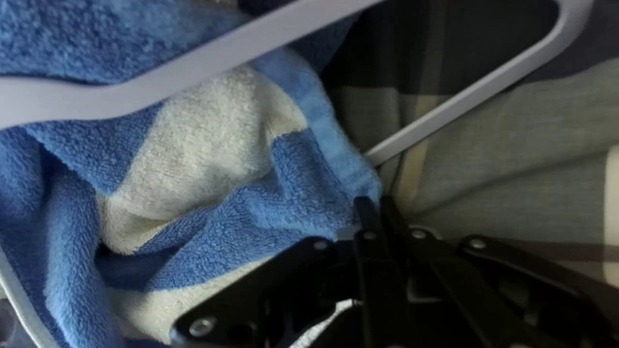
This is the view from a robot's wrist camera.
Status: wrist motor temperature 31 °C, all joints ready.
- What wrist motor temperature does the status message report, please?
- 31 °C
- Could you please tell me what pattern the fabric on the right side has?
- A plaid pattern
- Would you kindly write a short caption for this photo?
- A black gripper reaches toward a blue and white towel and a pale hanger on plaid fabric.
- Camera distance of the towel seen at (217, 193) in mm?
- 186 mm.
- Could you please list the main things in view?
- Towel, clothes hanger, plaid fabric, black gripper
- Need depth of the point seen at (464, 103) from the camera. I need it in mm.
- 154 mm.
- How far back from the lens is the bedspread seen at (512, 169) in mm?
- 143 mm.
